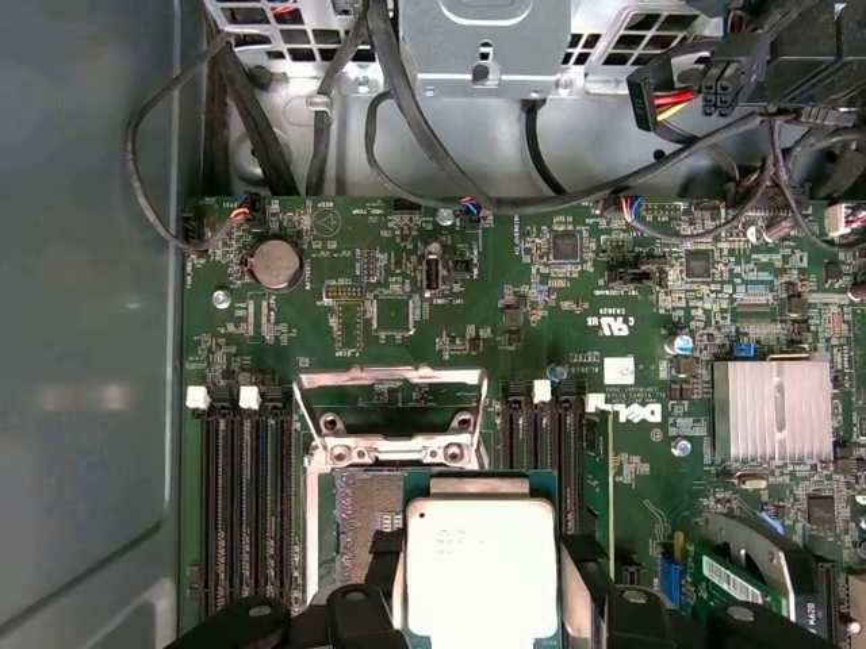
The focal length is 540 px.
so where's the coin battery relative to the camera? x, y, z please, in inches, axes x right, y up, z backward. (-2.5, 1.1, -8.7)
